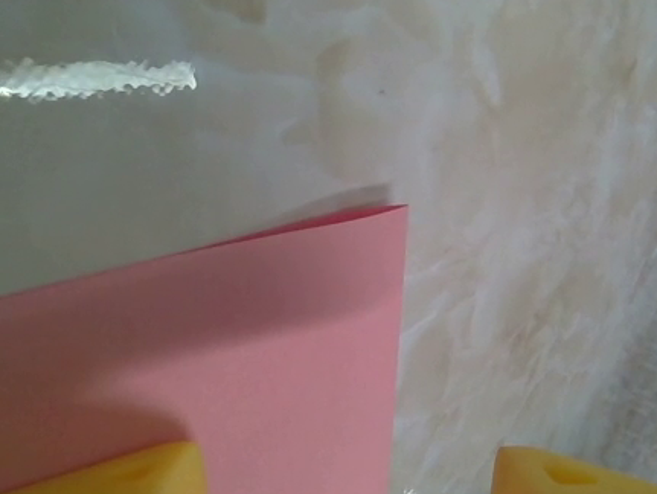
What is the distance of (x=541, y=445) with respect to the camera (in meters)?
0.23

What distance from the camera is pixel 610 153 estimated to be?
19.5 cm

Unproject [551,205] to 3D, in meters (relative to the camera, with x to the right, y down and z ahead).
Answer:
(0.064, -0.012, 0.171)

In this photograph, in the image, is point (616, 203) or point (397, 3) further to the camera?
point (616, 203)

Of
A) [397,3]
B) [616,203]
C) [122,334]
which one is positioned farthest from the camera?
[616,203]

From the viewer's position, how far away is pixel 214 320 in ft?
0.30

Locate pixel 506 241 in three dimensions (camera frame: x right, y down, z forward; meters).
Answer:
(0.047, -0.001, 0.156)

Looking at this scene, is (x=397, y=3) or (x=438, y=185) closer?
(x=397, y=3)

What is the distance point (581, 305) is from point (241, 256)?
0.16 metres

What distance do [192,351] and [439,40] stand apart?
72 mm

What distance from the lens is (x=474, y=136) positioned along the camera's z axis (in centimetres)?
13.1

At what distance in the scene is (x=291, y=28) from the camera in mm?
87

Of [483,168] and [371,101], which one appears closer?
[371,101]

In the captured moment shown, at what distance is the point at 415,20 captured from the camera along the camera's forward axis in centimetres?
10.6

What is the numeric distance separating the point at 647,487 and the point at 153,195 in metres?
0.07

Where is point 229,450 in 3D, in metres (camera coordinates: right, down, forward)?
(-0.017, 0.034, 0.100)

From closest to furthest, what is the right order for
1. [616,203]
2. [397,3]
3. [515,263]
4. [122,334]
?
[122,334] → [397,3] → [515,263] → [616,203]

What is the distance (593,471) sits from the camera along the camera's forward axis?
3.09 inches

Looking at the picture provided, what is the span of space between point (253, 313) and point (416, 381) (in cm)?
6.0

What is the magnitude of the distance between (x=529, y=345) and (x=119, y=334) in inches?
5.61

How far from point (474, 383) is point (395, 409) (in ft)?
0.12

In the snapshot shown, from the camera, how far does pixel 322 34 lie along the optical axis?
92mm

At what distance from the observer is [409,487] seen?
15.5 cm
